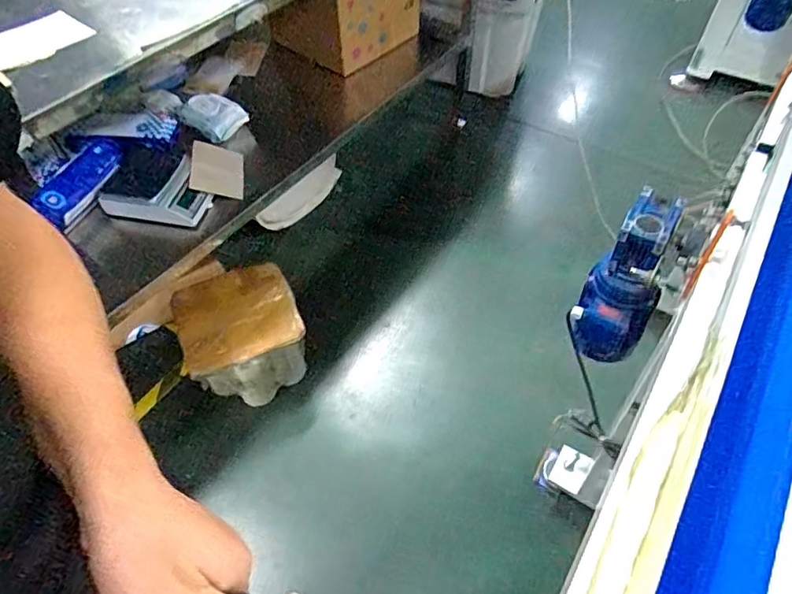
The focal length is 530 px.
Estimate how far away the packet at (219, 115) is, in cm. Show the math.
Edges: (189, 98), (237, 131)
Physical span ≈ 16.5 cm
Apparent span = √((237 − 189)² + (131 − 98)²) = 58 px
Depth = focal length × physical span / apparent span = 530 × 16.5 / 58 = 150.8 cm
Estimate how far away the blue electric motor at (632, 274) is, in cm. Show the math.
Edges: (663, 198), (590, 359)
Physical span ≈ 33.1 cm
Apparent span = √((663 − 590)² + (359 − 198)²) = 177 px
Depth = focal length × physical span / apparent span = 530 × 33.1 / 177 = 99.1 cm
